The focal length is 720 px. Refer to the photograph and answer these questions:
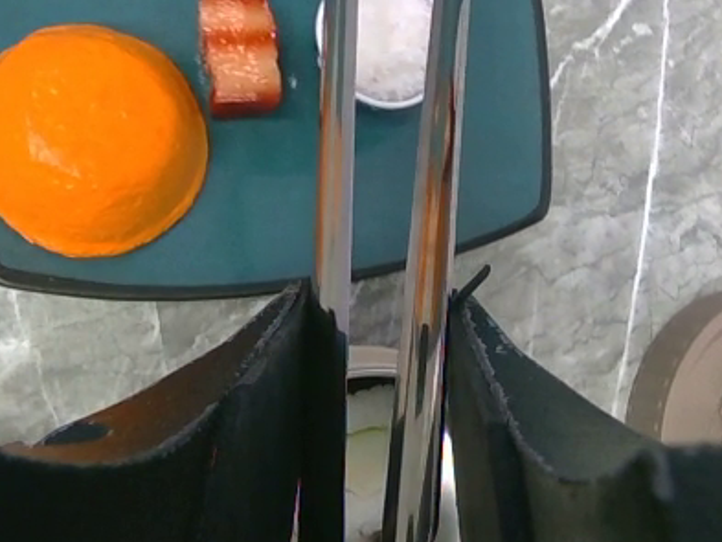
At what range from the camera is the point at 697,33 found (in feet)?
0.923

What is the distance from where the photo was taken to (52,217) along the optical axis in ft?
0.604

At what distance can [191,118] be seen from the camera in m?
0.201

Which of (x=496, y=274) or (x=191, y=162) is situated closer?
(x=191, y=162)

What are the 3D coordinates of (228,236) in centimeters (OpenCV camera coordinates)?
(-3.8, -1.1, 21.3)

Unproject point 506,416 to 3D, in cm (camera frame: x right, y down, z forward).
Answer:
(1.7, 1.7, 8.3)

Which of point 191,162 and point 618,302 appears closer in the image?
point 191,162

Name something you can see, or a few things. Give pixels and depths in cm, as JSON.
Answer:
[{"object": "white roll", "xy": [377, 39], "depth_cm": 20.4}, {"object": "orange ball", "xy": [81, 140], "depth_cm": 17.8}]

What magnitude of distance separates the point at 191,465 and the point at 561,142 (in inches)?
8.73

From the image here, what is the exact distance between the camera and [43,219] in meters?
0.185

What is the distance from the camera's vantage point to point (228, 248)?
212 mm

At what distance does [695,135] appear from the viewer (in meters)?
0.280

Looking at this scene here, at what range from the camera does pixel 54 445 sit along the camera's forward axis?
0.239ft

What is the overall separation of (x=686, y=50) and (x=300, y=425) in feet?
0.774

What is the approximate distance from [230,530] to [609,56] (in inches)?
9.55

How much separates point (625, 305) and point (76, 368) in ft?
0.626

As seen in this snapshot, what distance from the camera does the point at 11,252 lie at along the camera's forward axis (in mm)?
189

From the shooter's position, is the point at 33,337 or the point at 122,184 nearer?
the point at 122,184
